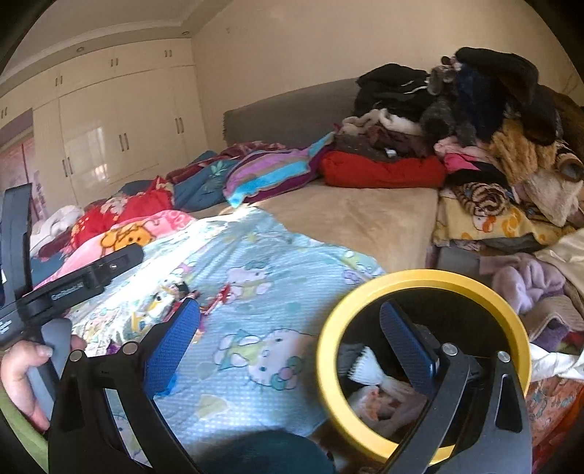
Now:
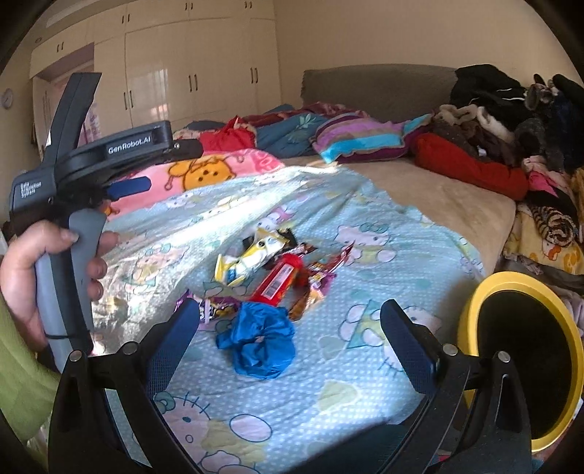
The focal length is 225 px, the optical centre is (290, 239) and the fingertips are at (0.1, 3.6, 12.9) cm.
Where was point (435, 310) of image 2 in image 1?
[305, 328]
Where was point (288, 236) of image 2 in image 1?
[183, 287]
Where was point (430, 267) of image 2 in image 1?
[303, 290]
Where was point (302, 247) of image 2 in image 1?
[192, 295]
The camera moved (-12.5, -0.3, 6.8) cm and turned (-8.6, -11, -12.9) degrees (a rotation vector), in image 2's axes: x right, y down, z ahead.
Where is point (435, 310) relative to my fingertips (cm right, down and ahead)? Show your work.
In image 1: (305, 328)
Lens distortion: too large to triangulate
Depth ≈ 22.2 cm
Right of the camera ≈ 17.8 cm
Down from the camera ≈ 8.6 cm
From the fingertips = (right, down, depth) - fingertips = (17.8, 8.6, 22.2) - (0.1, 3.6, 12.9) = (17.7, 5.0, 9.3) cm
Between the fingers? no
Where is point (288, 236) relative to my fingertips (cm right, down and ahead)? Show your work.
In image 1: (183, 287)
Lens distortion: too large to triangulate
Depth ≈ 34.0 cm
Right of the camera = (x - centre x) × depth / focal length = (288 - 290) × 34.0 / 225 = -0.3 cm
Down from the camera = (y - centre y) × depth / focal length = (236 - 239) × 34.0 / 225 = -0.5 cm
From the fingertips = (right, down, depth) - fingertips = (-0.3, -0.5, 34.0) - (0.1, 3.6, 12.9) = (-0.4, -4.1, 21.1) cm
Between the fingers? no
